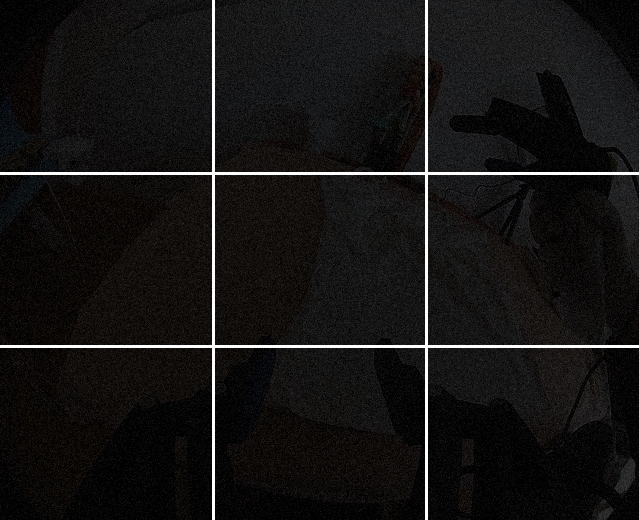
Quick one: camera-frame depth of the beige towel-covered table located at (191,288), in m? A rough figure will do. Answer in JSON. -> {"value_m": 0.19}
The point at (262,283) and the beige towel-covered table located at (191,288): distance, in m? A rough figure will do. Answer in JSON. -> {"value_m": 0.07}
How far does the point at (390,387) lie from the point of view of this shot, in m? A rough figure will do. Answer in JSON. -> {"value_m": 0.09}
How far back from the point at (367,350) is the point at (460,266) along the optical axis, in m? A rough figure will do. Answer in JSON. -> {"value_m": 0.15}
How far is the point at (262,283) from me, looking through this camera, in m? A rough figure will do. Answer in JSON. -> {"value_m": 0.22}
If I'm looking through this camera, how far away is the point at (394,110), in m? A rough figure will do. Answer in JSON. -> {"value_m": 0.42}
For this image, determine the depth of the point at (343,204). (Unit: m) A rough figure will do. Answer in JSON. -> {"value_m": 0.34}
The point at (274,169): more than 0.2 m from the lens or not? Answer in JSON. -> {"value": true}
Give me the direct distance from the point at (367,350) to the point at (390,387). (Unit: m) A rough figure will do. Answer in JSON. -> {"value_m": 0.11}
